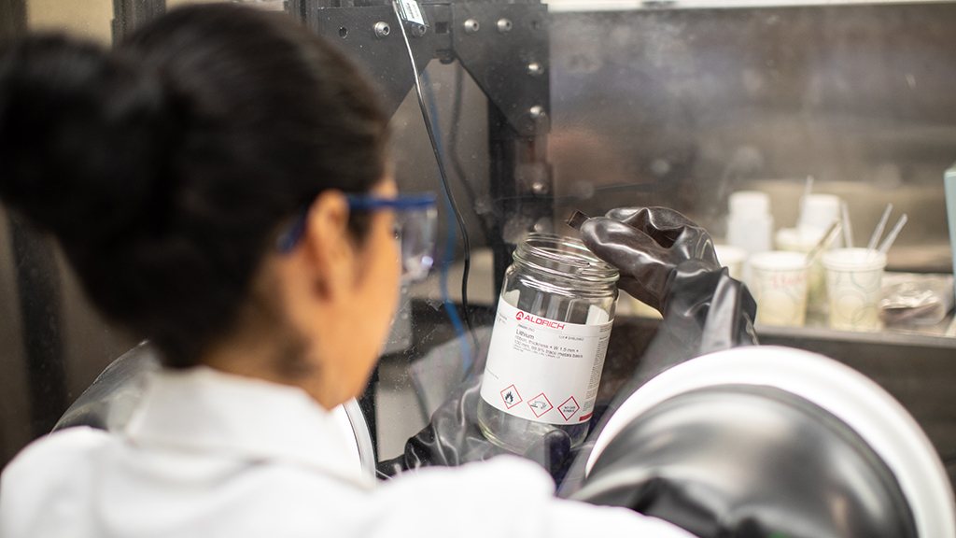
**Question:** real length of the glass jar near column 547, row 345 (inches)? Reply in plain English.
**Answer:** Maybe 7.7 in.

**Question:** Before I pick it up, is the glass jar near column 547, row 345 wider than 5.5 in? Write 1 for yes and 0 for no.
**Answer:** 0

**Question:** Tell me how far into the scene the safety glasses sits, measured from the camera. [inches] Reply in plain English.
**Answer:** Roughly 22.5 in.

